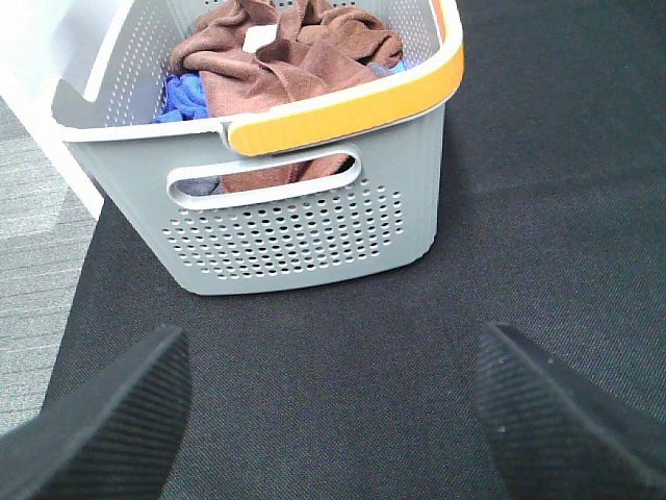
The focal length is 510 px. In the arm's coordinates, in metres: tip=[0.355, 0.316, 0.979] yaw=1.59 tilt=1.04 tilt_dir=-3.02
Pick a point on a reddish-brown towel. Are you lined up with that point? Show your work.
Reddish-brown towel: at (281, 57)
Spot straight below the gripper: below the picture
Error right in the picture ~ -0.074 m
Error up in the picture ~ 0.388 m
Picture right, in the arm's axes = (cos(yaw), sin(yaw)) = (cos(1.59), sin(1.59)) = (-0.019, 1.000)
Picture up, in the arm's axes = (-sin(yaw), cos(yaw)) = (-1.000, -0.019)
Move = error right * picture right + error up * picture up = -0.074 * (-0.019, 1.000) + 0.388 * (-1.000, -0.019) = (-0.387, -0.081) m
New position = tip + move = (0.355, 0.316) + (-0.387, -0.081) = (-0.032, 0.235) m
Length of the move = sqrt((-0.387)**2 + (-0.081)**2) = 0.395 m
Lined up (within 0.02 m)? 0.395 >= 0.02, so no
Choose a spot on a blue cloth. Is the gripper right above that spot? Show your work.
Blue cloth: at (187, 95)
Spot straight below the gripper: below the picture
Error right in the picture ~ -0.165 m
Error up in the picture ~ 0.359 m
Picture right, in the arm's axes = (cos(yaw), sin(yaw)) = (cos(1.59), sin(1.59)) = (-0.019, 1.000)
Picture up, in the arm's axes = (-sin(yaw), cos(yaw)) = (-1.000, -0.019)
Move = error right * picture right + error up * picture up = -0.165 * (-0.019, 1.000) + 0.359 * (-1.000, -0.019) = (-0.356, -0.172) m
New position = tip + move = (0.355, 0.316) + (-0.356, -0.172) = (-0.001, 0.144) m
Length of the move = sqrt((-0.356)**2 + (-0.172)**2) = 0.395 m
Lined up (within 0.02 m)? 0.395 >= 0.02, so no
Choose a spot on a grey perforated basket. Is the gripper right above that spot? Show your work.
Grey perforated basket: at (301, 229)
Spot straight below the gripper: below the picture
Error right in the picture ~ -0.047 m
Error up in the picture ~ 0.175 m
Picture right, in the arm's axes = (cos(yaw), sin(yaw)) = (cos(1.59), sin(1.59)) = (-0.019, 1.000)
Picture up, in the arm's axes = (-sin(yaw), cos(yaw)) = (-1.000, -0.019)
Move = error right * picture right + error up * picture up = -0.047 * (-0.019, 1.000) + 0.175 * (-1.000, -0.019) = (-0.174, -0.050) m
New position = tip + move = (0.355, 0.316) + (-0.174, -0.050) = (0.181, 0.266) m
Length of the move = sqrt((-0.174)**2 + (-0.050)**2) = 0.181 m
Lined up (within 0.02 m)? 0.181 >= 0.02, so no
